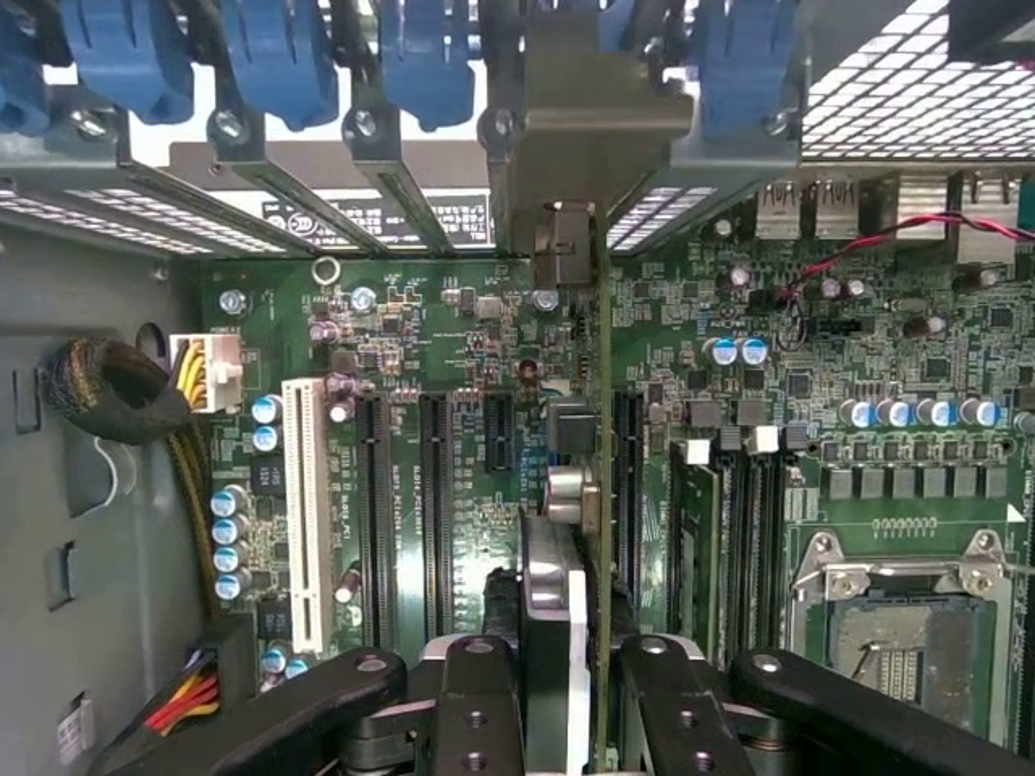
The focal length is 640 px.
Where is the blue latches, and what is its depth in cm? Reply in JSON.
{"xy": [424, 59], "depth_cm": 8.1}
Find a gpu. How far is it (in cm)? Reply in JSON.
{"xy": [557, 550], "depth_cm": 13.1}
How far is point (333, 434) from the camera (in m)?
0.205
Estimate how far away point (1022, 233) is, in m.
0.175
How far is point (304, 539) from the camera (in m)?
0.197
